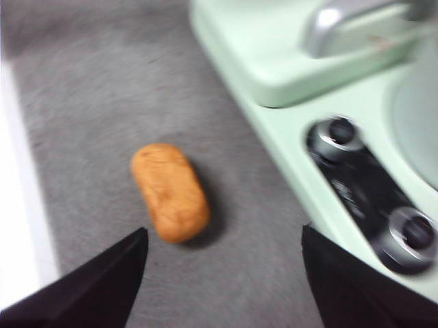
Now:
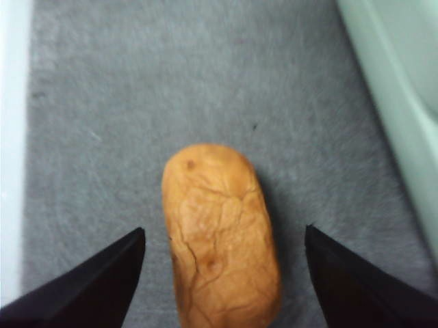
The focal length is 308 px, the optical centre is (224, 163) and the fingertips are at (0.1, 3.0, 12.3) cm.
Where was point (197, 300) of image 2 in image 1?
[162, 212]
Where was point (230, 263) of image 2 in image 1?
[175, 191]
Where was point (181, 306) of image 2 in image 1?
[155, 218]
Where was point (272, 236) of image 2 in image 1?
[195, 176]
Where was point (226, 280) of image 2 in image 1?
[175, 199]
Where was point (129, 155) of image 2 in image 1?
[107, 166]
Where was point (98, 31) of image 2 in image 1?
[67, 99]
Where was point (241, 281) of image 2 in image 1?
[182, 198]
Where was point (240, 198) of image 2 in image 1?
[174, 161]
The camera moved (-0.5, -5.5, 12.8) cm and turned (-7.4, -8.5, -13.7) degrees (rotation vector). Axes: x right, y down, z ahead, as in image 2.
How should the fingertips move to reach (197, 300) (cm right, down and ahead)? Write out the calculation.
In image 1: (162, 212)
Lens distortion: small
Corrected for the turn = (162, 212) rotated by (7.4, 8.5, 13.7) degrees = (204, 161)
Disparity in y = 161 - 300 = -139 px
Pixels from centre = 161 - 163 = -2 px
Depth = (focal length * move down - pixels from centre * move ahead) / disparity = (308 * (-5.5) - (-2) * 12.8) / (-139) = (-1694 - (-25.6)) / (-139) = -1668.4 / (-139) = 12.0 cm
Right of the camera = (x - centre x) * depth / focal length = (197 - 224) * 12.0 / 308 = -1.1 cm
Down from the camera = (y - centre y) * depth / focal length = (300 - 163) * 12.0 / 308 = 5.3 cm
Offset = (right, down, depth) - fingertips = (-1.1, 5.3, 12.0) - (0.1, 3.0, 12.3) = (-1.2, 2.3, -0.3) cm
Is that point where the fingertips would close? no
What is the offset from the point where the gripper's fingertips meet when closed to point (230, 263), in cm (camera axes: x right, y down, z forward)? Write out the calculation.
In image 1: (175, 191)
Lens distortion: small
Corrected for the turn = (175, 191) rotated by (7.4, 8.5, 13.7) degrees = (220, 145)
Disparity in y = 145 - 263 = -118 px
Pixels from centre = 145 - 163 = -18 px
Depth = (focal length * move down - pixels from centre * move ahead) / disparity = (308 * (-5.5) - (-18) * 12.8) / (-118) = (-1694 - (-230.4)) / (-118) = -1463.6 / (-118) = 12.4 cm
Right of the camera = (x - centre x) * depth / focal length = (230 - 224) * 12.4 / 308 = 0.2 cm
Down from the camera = (y - centre y) * depth / focal length = (263 - 163) * 12.4 / 308 = 4.0 cm
Offset = (right, down, depth) - fingertips = (0.2, 4.0, 12.4) - (0.1, 3.0, 12.3) = (0.1, 1.0, 0.1) cm
Is that point where the fingertips would close? maybe
